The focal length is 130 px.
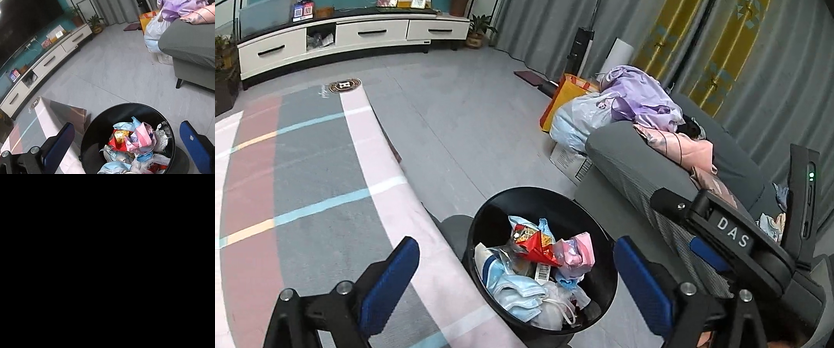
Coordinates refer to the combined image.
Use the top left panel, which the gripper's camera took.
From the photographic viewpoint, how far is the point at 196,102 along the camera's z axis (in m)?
0.621

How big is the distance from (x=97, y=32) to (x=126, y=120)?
2.313 metres

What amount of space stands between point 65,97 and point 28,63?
1134 mm

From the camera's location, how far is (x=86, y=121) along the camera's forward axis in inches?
37.05

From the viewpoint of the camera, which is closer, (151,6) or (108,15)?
(151,6)

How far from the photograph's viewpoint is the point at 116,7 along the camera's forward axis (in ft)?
6.723

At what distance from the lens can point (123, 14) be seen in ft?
6.850

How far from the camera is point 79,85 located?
4.421 ft

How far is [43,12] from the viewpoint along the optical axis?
1.687 m

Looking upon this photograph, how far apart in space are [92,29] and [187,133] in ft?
8.201

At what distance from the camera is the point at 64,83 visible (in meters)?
1.558

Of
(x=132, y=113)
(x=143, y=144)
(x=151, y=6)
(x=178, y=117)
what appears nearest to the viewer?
(x=143, y=144)

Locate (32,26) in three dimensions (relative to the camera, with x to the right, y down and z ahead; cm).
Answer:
(-129.1, -98.0, 166.1)

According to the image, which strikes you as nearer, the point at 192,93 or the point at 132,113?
the point at 132,113

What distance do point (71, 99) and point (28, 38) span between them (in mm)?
1417

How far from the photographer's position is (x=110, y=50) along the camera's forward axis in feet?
5.256

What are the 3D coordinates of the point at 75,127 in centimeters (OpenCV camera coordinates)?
(-20.3, 25.2, 75.2)
